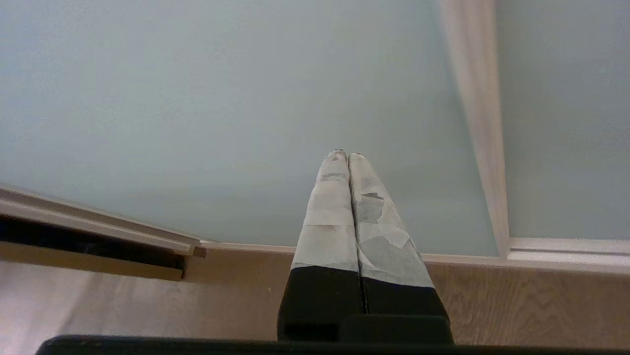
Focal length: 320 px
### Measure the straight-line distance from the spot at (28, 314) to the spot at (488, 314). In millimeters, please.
Best guess: 2219 mm.

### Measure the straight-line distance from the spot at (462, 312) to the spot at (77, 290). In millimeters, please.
Best guess: 1752 mm.

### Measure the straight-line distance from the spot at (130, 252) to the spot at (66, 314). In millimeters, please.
Best guess: 751 mm.

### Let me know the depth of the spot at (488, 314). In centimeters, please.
Roughly 73 cm from the viewpoint.

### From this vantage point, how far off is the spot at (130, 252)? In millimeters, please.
1164 mm, roughly.

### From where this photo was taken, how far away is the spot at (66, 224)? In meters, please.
Close to 0.88 m.

